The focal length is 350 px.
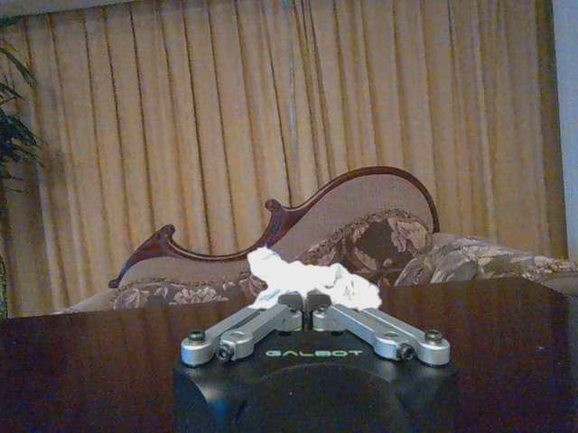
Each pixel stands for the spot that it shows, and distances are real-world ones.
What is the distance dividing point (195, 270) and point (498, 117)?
205.7cm

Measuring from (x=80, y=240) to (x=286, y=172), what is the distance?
1468mm

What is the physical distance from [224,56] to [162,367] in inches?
88.28

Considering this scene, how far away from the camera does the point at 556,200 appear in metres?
2.193

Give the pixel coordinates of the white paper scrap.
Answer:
(312, 282)

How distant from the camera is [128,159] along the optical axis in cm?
234.1

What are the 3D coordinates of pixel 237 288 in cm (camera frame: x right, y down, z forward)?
(-20.7, 30.9, 157.0)

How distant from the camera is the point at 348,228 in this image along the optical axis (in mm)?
1522

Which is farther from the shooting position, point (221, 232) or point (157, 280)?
point (221, 232)

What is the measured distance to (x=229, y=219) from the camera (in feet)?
7.659

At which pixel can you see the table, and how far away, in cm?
(91,362), 42.1 cm

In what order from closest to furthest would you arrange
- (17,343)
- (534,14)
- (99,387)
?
(99,387), (17,343), (534,14)

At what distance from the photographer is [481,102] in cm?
220.7

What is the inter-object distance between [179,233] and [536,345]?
7.210ft

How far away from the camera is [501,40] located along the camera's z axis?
2.188 metres

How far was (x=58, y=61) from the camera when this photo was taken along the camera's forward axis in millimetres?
2324

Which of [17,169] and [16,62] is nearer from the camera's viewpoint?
[16,62]

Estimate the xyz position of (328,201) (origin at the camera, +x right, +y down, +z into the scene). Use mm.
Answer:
(216, -86, 1755)

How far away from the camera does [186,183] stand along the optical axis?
2330 millimetres
